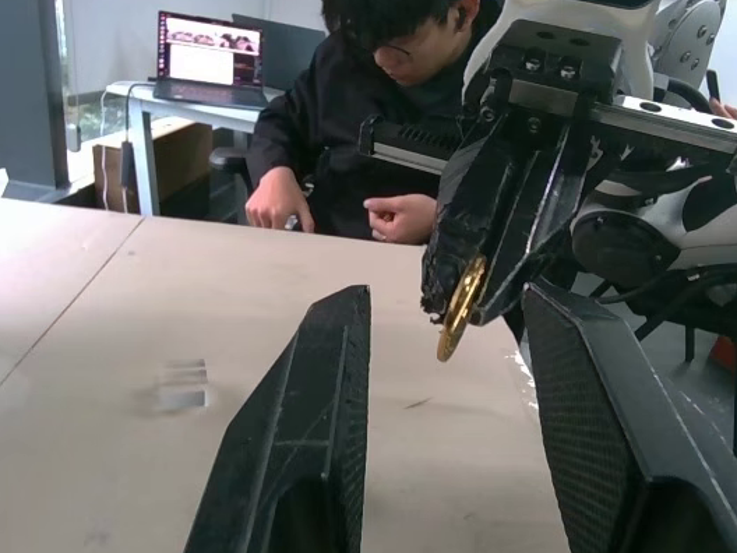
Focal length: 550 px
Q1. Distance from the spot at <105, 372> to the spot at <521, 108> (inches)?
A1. Close to 13.4 in.

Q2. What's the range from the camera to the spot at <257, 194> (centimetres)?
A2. Maybe 92.6 cm.

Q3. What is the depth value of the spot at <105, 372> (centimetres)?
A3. I'd say 38.6 cm.

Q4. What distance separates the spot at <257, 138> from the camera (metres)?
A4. About 1.018 m from the camera.

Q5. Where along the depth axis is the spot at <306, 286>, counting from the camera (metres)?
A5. I'd estimate 0.544 m.

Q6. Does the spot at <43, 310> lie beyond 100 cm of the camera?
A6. no

